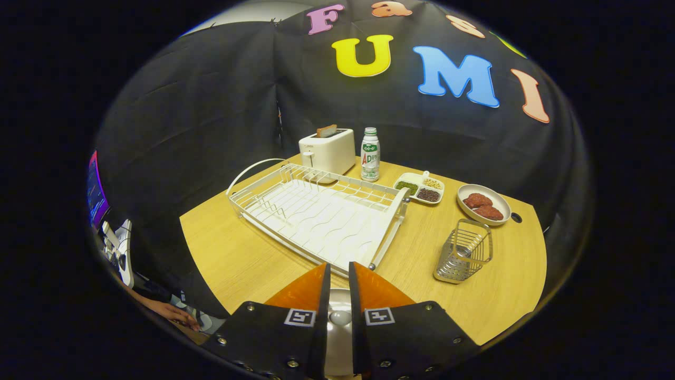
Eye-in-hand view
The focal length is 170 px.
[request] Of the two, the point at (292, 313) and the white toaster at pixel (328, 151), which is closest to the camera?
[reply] The point at (292, 313)
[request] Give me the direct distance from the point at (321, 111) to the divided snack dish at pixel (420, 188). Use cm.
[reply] 66.8 cm
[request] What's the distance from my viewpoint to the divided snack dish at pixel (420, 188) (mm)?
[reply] 503 mm
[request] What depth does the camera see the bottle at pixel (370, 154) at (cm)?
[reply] 51.2 cm
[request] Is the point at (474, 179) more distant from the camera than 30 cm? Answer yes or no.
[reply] Yes
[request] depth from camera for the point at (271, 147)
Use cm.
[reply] 100.0 cm
